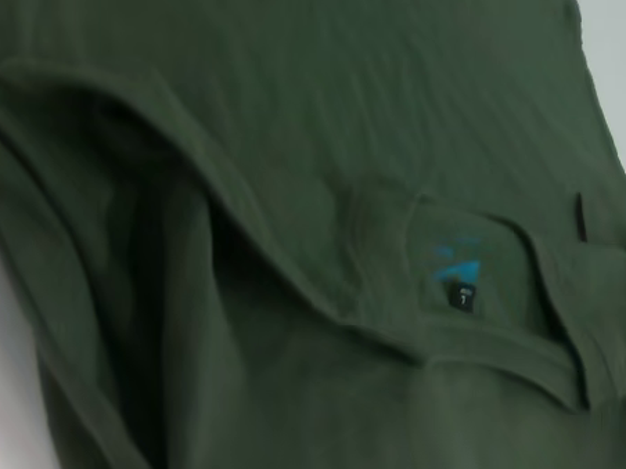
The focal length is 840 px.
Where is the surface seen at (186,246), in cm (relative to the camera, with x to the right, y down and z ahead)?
(-3.9, 0.4, 25.7)

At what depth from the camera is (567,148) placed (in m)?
0.549

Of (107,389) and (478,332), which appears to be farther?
(478,332)

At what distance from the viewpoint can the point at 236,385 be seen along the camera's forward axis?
0.267m

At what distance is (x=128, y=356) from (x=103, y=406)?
0.024 metres

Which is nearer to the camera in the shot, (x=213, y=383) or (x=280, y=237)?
(x=213, y=383)

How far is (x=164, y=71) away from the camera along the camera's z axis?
32.3 centimetres

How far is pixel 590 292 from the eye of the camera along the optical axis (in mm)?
482

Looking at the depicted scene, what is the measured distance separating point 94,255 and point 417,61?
0.269m

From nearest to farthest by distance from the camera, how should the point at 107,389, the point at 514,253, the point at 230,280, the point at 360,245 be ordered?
the point at 107,389, the point at 230,280, the point at 360,245, the point at 514,253

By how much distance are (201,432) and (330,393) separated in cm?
6.2

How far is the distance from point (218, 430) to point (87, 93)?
10.8 cm

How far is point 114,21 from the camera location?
31.4cm

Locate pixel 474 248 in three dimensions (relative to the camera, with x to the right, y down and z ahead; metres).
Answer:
(0.082, 0.007, 0.429)

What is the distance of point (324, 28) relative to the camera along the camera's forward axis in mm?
414

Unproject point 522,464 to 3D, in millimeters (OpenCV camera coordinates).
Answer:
(94, 104, 385)

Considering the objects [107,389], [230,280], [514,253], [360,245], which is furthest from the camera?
[514,253]

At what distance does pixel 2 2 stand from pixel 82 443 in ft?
0.490

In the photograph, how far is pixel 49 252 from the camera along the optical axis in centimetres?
23.6

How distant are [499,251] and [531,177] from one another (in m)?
0.081

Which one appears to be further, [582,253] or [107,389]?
[582,253]

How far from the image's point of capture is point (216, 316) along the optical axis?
259mm

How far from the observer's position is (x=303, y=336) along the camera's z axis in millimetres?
305
